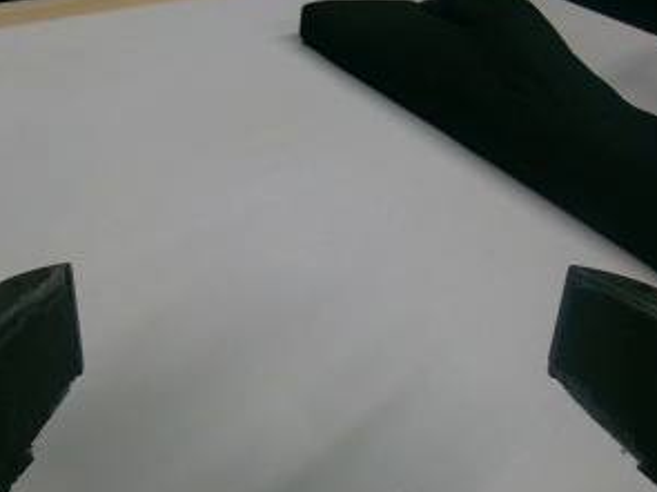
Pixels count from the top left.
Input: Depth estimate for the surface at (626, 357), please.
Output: 82 millimetres
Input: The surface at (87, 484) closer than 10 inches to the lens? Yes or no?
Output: yes
